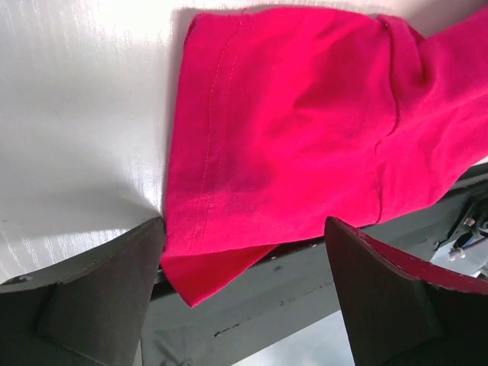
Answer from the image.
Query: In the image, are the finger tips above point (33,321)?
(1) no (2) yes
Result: (2) yes
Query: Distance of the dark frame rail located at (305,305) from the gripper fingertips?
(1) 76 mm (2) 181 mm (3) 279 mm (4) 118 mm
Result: (2) 181 mm
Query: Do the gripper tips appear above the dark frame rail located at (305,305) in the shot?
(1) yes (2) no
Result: (1) yes
